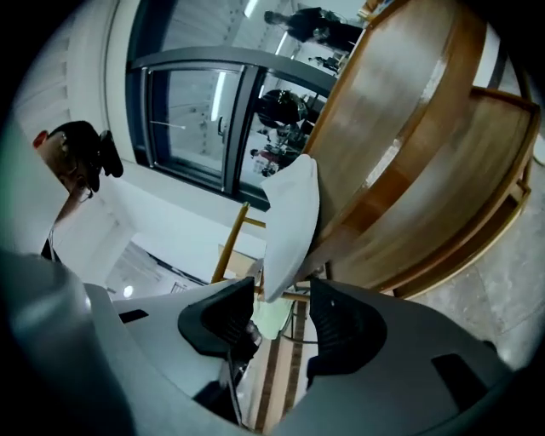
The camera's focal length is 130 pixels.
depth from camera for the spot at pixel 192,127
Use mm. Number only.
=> 745
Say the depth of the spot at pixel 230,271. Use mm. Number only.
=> 1538
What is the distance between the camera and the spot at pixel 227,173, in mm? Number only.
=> 859
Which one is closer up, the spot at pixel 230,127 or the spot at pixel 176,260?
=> spot at pixel 230,127
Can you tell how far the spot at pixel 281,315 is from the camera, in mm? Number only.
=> 588
